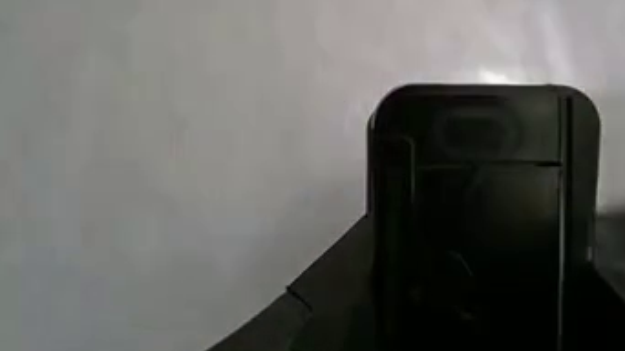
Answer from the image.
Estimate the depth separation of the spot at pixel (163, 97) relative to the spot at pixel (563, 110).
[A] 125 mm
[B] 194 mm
B
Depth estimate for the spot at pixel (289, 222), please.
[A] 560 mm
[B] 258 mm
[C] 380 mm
B
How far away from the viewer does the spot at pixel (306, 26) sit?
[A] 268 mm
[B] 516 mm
A
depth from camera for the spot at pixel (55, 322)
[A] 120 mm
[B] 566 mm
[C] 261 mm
C
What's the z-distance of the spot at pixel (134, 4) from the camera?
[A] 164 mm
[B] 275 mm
B
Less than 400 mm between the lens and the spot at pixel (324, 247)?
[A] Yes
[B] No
A
